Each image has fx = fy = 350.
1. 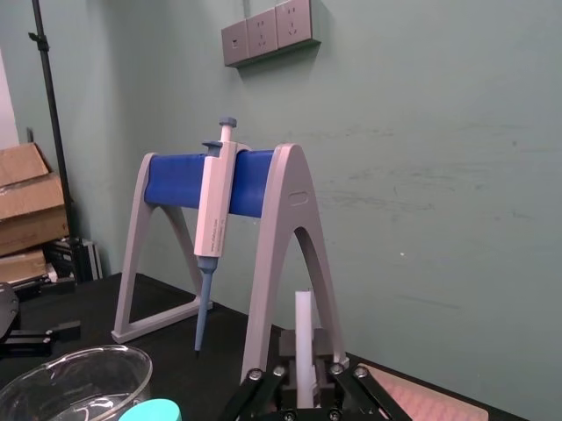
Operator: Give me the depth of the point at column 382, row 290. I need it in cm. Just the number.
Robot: 71.5
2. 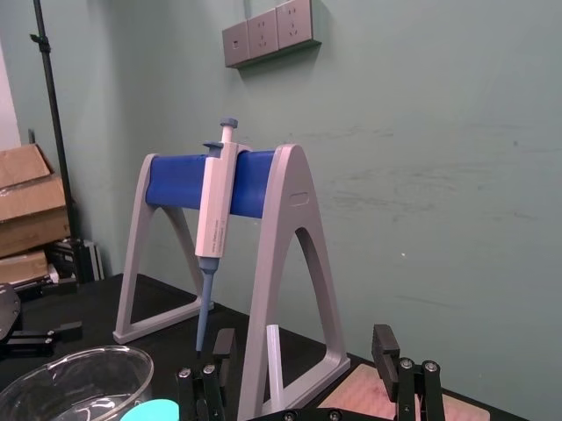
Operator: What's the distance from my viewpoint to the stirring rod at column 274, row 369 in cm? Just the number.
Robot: 18.2
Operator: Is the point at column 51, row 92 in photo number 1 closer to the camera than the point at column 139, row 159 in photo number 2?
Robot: yes
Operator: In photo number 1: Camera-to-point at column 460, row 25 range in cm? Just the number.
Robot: 54.7
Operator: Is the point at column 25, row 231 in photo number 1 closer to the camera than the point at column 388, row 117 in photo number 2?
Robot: no
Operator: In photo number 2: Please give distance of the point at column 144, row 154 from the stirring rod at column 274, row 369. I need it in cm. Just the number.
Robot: 118.2
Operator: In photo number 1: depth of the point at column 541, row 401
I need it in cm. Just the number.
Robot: 56.7
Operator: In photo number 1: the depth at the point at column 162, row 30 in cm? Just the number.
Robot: 102.2
